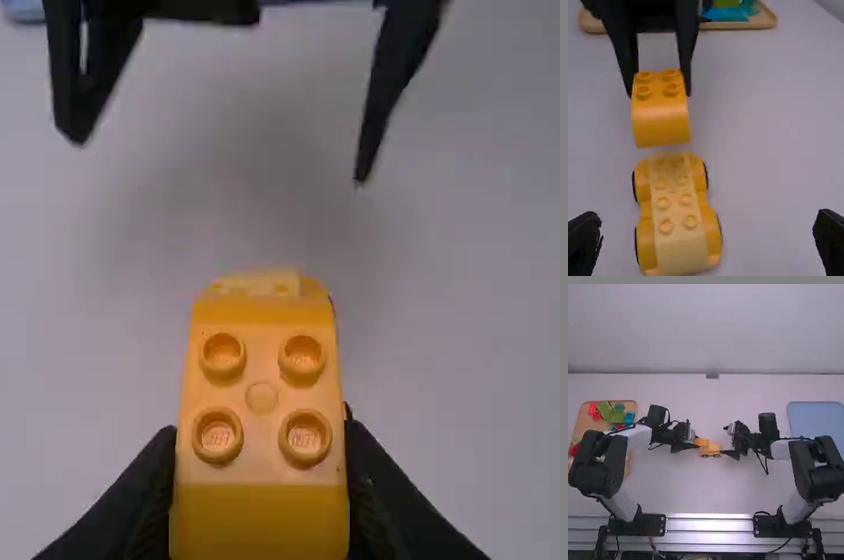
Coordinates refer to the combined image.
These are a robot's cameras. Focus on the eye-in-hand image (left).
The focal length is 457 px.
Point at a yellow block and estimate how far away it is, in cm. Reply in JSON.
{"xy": [264, 399], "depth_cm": 9.0}
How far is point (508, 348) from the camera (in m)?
0.201
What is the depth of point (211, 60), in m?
0.353
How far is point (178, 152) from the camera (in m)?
0.291
